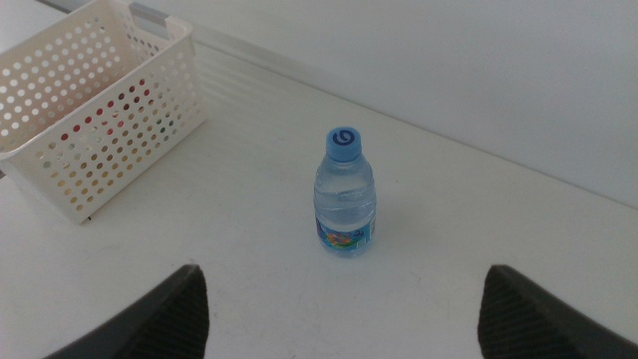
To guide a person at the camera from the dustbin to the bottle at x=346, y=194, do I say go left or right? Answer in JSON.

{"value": "right"}

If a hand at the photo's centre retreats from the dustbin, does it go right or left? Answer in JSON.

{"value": "right"}

